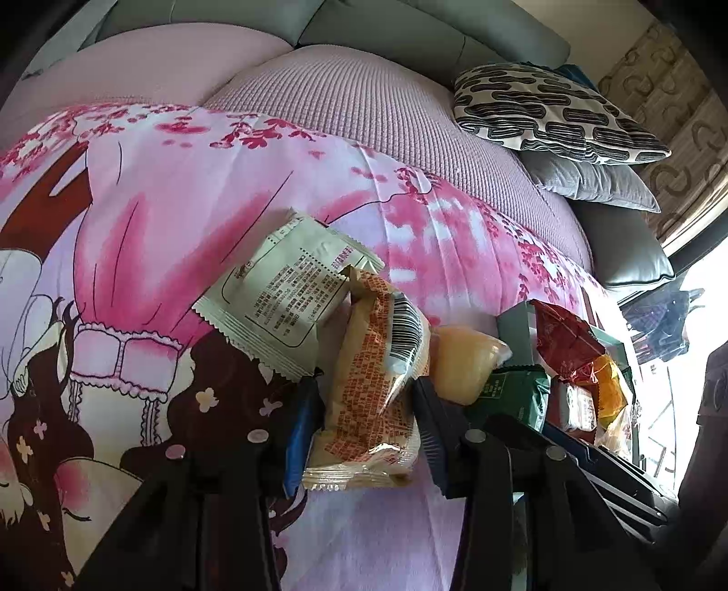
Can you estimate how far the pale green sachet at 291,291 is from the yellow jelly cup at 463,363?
9 cm
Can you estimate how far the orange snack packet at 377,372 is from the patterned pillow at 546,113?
49 cm
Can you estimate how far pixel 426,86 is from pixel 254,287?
56 cm
